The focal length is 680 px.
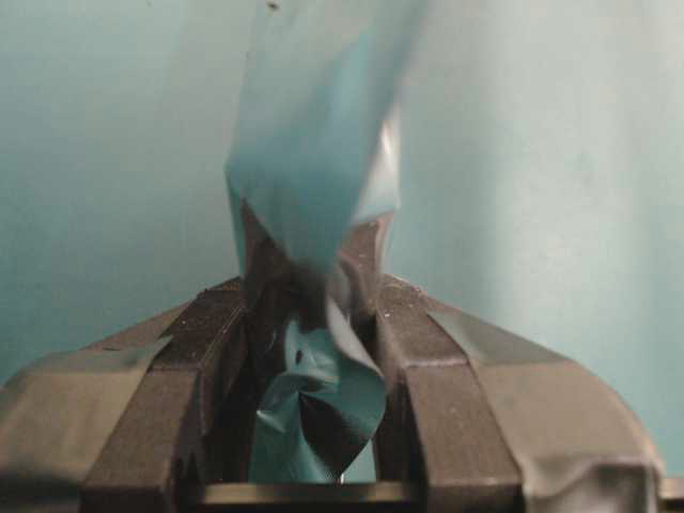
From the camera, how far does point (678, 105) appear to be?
0.646 feet

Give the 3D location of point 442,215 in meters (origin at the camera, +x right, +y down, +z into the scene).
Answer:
(0.029, -0.009, 0.174)

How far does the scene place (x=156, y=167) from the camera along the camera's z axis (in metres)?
0.168

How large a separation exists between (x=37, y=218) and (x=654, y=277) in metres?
0.151

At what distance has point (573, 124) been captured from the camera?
0.190 meters

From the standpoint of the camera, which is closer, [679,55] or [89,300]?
[89,300]

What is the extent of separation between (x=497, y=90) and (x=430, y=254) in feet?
0.186

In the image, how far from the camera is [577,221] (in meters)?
0.174

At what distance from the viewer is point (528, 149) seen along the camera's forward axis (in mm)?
185

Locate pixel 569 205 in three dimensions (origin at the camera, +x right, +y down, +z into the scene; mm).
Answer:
(62, -12, 177)

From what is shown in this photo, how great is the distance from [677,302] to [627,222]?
0.076ft

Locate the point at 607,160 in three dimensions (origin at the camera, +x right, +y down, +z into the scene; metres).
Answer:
(0.075, -0.025, 0.184)

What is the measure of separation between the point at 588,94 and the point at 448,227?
0.063 meters

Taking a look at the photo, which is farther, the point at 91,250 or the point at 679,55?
the point at 679,55

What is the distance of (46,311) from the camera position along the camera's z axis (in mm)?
151

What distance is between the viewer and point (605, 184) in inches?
7.09

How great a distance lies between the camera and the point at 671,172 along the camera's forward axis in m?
0.184

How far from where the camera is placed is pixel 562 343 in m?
0.163
